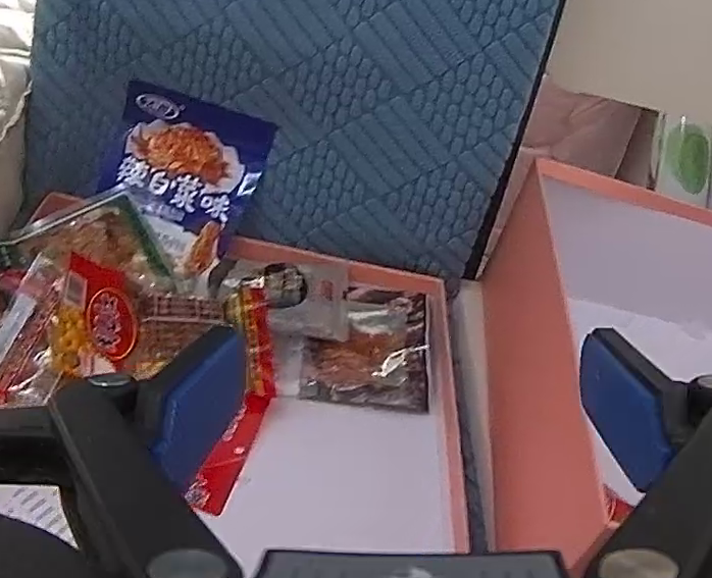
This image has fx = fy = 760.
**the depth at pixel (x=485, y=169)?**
54.9 centimeters

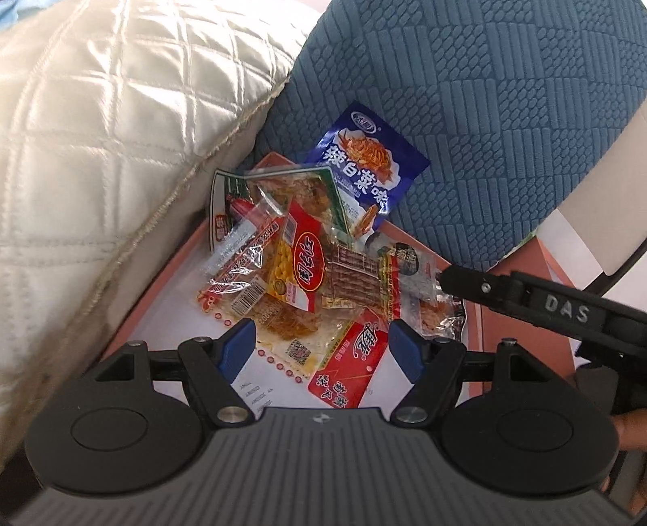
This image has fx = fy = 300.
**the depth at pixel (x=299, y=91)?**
27.3 centimeters

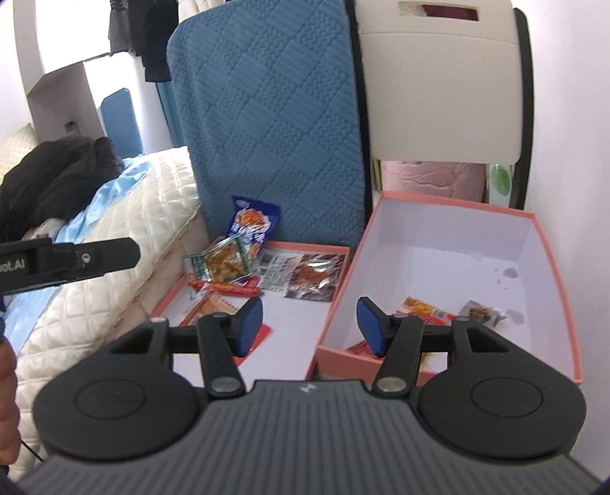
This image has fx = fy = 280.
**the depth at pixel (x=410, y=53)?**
37.1 centimeters

